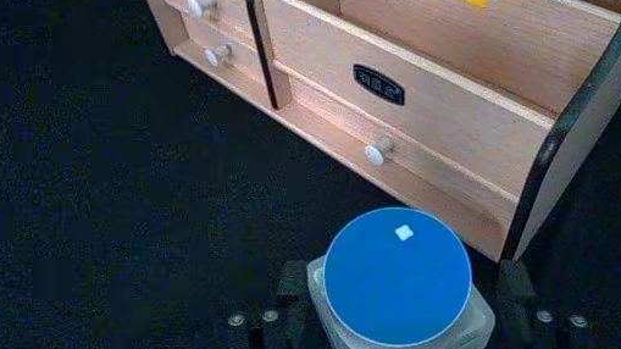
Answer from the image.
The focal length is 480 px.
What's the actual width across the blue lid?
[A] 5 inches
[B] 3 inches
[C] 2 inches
[C] 2 inches
